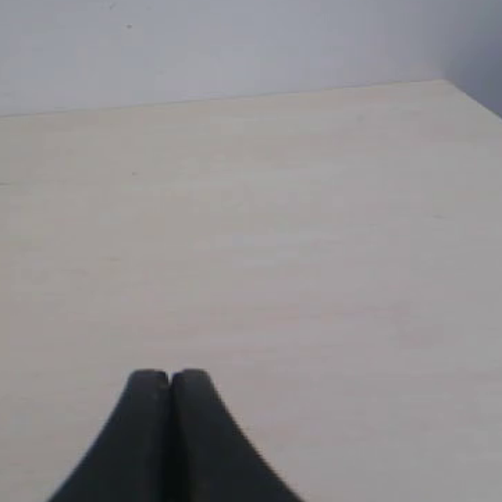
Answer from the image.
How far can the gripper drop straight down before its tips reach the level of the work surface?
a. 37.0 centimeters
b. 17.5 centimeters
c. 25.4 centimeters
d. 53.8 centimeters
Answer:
b
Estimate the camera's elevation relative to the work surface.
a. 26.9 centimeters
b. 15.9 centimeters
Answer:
a
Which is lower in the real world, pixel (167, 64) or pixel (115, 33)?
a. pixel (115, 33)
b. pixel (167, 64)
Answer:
b
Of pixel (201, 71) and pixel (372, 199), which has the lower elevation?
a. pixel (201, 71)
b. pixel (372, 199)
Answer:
b
